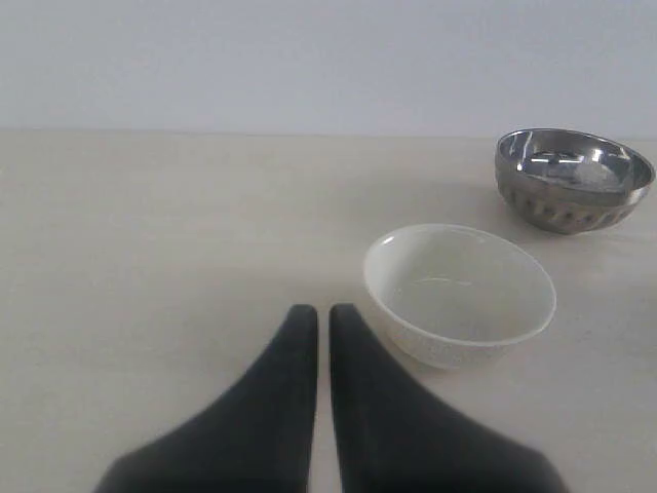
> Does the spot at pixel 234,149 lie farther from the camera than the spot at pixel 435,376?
Yes
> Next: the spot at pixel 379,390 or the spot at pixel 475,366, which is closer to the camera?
The spot at pixel 379,390
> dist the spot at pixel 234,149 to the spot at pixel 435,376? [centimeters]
41.2 centimetres
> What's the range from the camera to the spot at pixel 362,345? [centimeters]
9.4 centimetres
